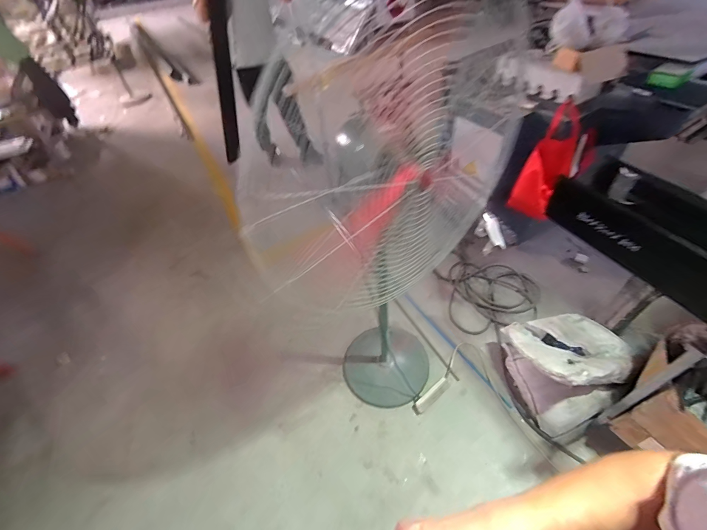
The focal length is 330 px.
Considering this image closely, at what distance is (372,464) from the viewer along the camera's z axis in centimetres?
139.0

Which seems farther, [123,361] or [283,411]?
[123,361]

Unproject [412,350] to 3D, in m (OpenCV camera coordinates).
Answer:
(0.306, 0.443, 1.693)

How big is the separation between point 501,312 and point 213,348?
1565 millimetres

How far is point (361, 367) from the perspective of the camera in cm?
161.2

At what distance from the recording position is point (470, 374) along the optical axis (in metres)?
1.607

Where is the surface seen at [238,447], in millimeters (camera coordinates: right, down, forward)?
(-524, 829, 1478)

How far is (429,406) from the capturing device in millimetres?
1506

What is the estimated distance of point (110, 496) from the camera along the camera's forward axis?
4.674ft

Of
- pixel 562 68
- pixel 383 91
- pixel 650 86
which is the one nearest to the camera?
pixel 650 86

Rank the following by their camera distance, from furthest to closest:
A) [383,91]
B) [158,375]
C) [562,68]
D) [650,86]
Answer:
[383,91] → [158,375] → [562,68] → [650,86]

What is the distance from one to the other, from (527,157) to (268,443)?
1.834 metres

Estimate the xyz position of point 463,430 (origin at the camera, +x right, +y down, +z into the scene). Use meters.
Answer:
(0.484, 0.731, 1.435)

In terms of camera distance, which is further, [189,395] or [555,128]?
[189,395]

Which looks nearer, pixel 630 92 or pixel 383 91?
pixel 630 92

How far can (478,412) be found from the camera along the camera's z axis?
4.843 feet

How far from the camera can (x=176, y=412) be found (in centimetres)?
157.2

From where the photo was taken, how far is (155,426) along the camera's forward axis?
1561 mm

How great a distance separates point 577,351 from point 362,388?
95.2 centimetres

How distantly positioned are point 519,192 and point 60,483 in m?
2.674

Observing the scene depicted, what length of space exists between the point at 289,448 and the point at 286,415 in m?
0.141

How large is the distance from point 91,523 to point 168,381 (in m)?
0.594

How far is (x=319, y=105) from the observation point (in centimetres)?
236.6
